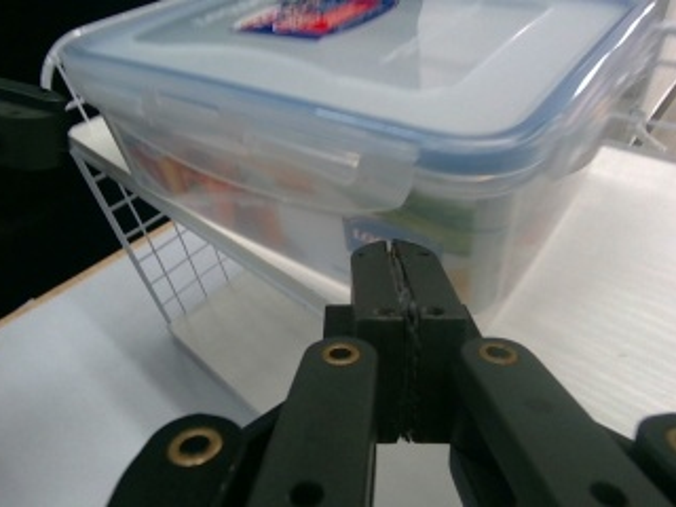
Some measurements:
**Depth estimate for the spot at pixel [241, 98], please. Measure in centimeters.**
15.0

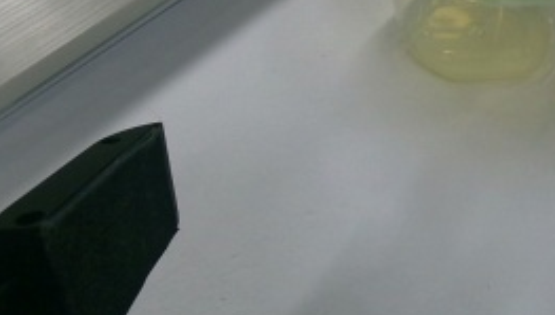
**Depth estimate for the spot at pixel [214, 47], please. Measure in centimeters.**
22.9

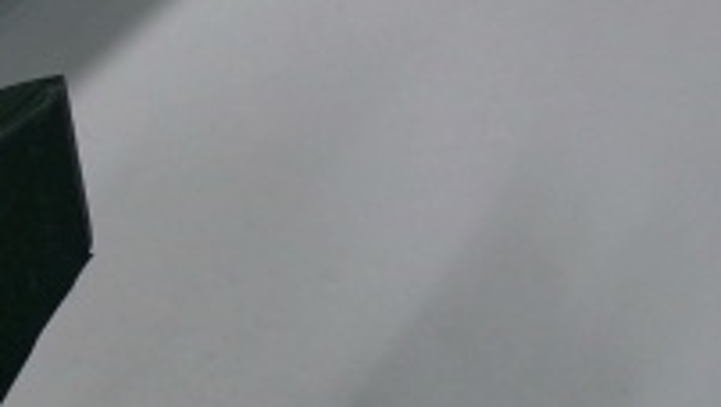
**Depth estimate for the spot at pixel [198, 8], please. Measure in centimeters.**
22.3

